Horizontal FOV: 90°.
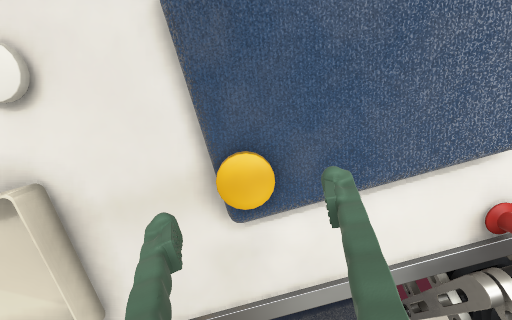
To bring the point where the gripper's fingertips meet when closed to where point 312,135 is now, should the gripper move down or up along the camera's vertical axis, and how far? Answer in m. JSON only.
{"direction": "up", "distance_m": 0.054}

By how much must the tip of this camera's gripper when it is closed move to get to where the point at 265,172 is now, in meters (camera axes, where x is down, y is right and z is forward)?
(-0.019, 0.012, 0.065)

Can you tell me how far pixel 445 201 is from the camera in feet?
0.986

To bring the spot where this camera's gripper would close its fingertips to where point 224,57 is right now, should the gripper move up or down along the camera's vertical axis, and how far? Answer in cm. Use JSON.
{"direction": "up", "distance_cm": 12.2}

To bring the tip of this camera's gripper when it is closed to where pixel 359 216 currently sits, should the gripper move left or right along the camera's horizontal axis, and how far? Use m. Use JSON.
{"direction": "right", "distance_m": 0.047}

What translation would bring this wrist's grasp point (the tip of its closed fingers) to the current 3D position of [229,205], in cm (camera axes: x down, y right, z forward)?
(1.6, -2.4, 9.1)

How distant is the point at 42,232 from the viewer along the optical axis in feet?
0.835

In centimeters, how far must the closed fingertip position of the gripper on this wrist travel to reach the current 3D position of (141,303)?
9.0

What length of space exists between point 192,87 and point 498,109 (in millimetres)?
297

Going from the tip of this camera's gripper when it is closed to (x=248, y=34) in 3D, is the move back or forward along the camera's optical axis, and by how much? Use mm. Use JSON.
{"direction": "forward", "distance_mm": 54}

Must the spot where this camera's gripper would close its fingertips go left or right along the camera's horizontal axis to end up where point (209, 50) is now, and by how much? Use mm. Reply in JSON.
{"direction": "left", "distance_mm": 38}

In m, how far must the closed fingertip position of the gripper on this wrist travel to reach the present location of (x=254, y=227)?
0.134

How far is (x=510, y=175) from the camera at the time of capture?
0.975 ft

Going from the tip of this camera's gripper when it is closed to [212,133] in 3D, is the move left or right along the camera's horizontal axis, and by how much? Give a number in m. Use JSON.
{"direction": "left", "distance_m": 0.038}

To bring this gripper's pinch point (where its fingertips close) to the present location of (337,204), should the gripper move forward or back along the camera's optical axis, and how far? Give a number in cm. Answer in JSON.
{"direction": "back", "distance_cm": 4.3}

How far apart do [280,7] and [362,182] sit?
7.18 inches

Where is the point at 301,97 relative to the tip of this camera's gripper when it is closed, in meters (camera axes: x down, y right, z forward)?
(-0.089, 0.046, 0.068)

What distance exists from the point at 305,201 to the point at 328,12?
0.177 m

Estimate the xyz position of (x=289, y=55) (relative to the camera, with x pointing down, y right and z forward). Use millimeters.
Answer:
(-94, 30, 230)

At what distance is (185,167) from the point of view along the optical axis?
0.907 feet
